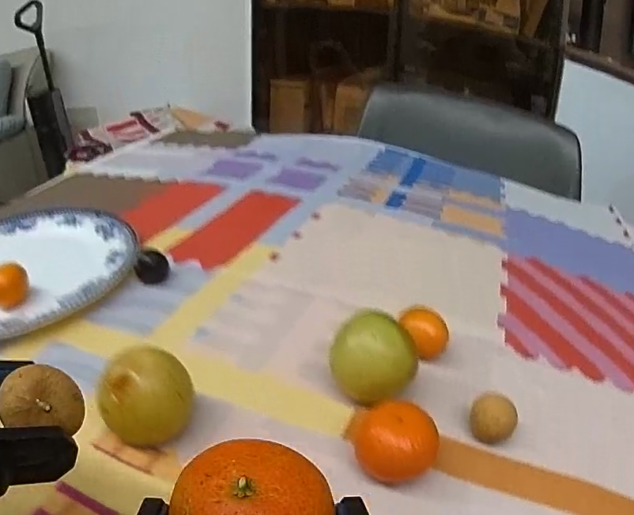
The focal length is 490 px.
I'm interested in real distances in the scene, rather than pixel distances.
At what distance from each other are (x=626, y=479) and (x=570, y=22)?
1.36m

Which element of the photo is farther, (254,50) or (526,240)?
(254,50)

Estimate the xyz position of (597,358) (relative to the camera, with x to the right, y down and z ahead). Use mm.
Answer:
(216, 63, 325)

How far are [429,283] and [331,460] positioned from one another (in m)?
0.20

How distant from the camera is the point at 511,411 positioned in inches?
9.33

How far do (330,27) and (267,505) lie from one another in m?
1.45

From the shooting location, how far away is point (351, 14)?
1.29m

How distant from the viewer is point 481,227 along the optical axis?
0.52 meters

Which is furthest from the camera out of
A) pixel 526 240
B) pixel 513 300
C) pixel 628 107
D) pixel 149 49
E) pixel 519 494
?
pixel 149 49

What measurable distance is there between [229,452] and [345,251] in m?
0.33

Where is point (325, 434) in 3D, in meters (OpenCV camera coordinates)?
(0.005, 0.090, 0.239)

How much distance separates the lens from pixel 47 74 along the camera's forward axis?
176.9 centimetres

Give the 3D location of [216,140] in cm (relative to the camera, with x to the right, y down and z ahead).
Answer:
(-14.9, -18.9, 74.3)

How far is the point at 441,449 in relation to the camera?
0.24m

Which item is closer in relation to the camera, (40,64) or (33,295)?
(33,295)

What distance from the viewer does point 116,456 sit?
0.21m

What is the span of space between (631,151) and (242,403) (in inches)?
46.09

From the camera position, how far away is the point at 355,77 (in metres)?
1.40

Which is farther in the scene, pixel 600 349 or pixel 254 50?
pixel 254 50

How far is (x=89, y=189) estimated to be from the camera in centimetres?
54.5

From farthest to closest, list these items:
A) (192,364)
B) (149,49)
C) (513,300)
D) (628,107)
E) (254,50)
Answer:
(149,49), (254,50), (628,107), (513,300), (192,364)

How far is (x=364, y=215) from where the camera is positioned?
1.650 feet

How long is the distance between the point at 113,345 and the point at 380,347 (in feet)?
0.55
